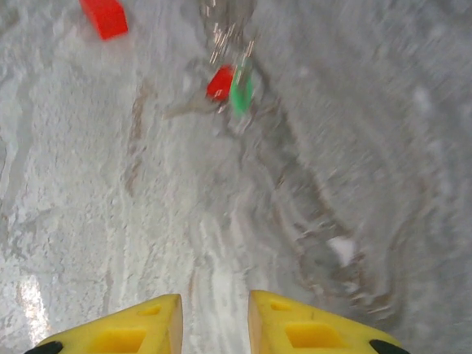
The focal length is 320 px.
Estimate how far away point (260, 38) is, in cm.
33.6
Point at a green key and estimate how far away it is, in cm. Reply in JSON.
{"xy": [242, 89], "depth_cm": 29.7}
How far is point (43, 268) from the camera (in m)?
0.219
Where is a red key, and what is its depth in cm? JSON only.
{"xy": [220, 83], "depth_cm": 29.4}
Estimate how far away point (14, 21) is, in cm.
34.1
